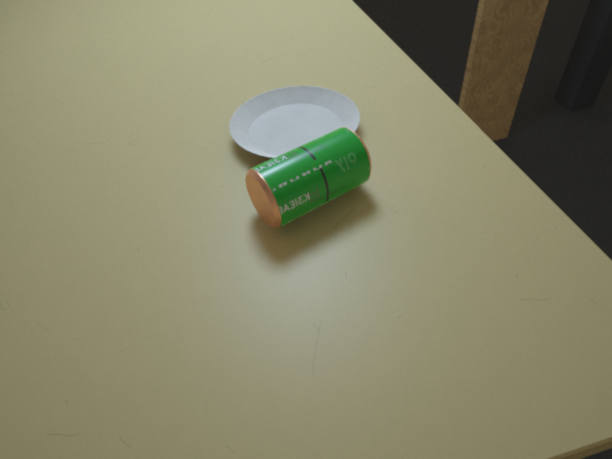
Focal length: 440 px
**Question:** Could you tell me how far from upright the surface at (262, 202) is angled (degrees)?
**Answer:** 0 deg

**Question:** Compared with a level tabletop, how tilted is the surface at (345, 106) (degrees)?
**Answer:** 34 deg

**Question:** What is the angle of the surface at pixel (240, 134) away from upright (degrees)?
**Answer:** 56 deg

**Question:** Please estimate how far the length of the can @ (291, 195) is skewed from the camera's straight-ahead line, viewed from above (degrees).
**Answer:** 60 deg

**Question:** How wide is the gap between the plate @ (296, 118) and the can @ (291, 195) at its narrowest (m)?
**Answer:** 0.008 m

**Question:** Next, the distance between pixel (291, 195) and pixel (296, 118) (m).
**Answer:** 0.211 m

